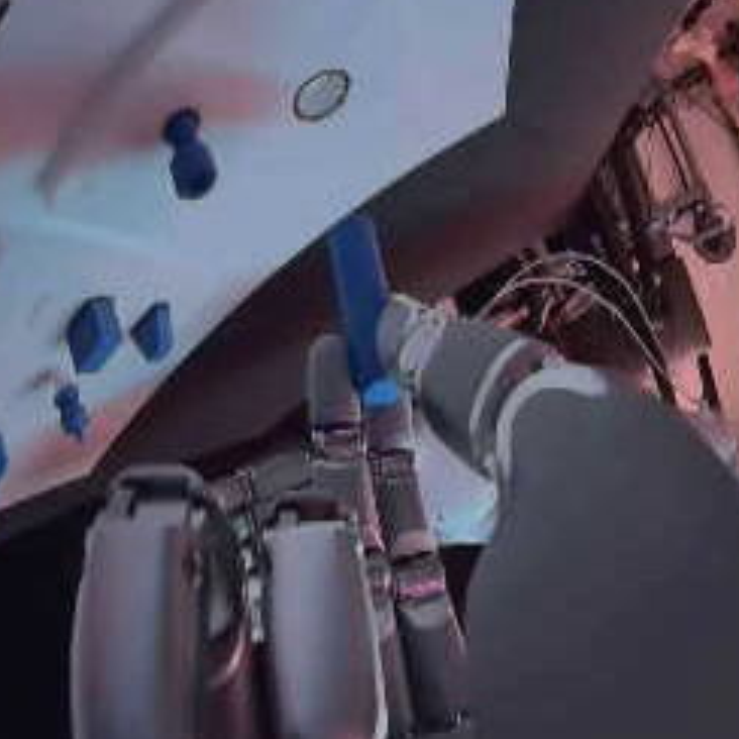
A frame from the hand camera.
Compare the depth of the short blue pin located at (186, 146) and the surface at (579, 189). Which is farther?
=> surface at (579, 189)
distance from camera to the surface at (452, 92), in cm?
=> 19.2
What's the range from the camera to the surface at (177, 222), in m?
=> 0.166
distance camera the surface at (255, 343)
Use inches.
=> 14.4
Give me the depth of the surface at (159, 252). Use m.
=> 0.174
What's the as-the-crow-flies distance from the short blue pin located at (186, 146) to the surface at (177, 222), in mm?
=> 50
